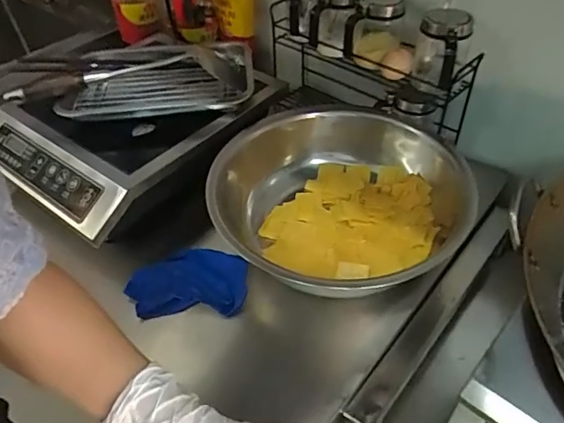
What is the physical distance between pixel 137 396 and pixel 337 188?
0.514 meters

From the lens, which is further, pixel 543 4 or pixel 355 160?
pixel 355 160

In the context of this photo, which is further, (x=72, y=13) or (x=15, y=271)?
(x=72, y=13)

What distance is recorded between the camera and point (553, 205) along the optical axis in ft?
1.767

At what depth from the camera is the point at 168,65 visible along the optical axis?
0.853 m

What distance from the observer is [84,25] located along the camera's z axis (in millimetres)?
1324

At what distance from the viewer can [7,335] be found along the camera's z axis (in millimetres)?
348

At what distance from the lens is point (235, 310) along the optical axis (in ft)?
2.099

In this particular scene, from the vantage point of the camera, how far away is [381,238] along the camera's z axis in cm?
69.2

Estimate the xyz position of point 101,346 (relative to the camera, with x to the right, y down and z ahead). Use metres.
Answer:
(-0.130, 0.098, 0.354)

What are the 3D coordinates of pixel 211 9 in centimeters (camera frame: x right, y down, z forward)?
(-14.7, -42.6, 102.1)

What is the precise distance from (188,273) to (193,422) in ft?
1.101

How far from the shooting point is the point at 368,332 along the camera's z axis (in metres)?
0.646

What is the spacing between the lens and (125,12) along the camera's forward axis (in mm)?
1114

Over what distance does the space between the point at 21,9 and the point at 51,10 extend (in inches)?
5.03

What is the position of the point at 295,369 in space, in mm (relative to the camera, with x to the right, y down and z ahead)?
(19, 222, 677)

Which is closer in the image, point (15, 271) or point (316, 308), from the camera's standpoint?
point (15, 271)

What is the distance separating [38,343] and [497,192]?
718mm

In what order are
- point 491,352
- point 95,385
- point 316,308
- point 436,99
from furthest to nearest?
point 436,99 → point 316,308 → point 491,352 → point 95,385

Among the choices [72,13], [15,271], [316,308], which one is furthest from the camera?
[72,13]

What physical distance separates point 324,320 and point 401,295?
10.9 cm

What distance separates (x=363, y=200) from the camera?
2.498 feet

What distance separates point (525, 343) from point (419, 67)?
0.452 metres
